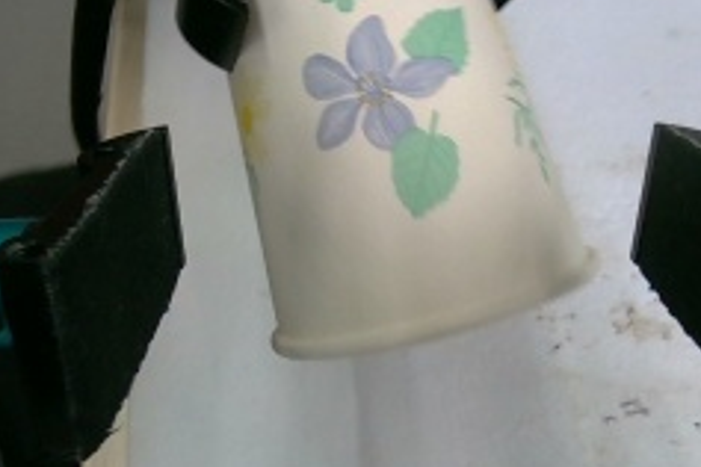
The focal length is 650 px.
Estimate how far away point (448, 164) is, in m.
0.107
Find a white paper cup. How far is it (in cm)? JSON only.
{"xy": [421, 237], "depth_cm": 10.6}
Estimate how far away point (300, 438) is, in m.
0.201
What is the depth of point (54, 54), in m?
1.125
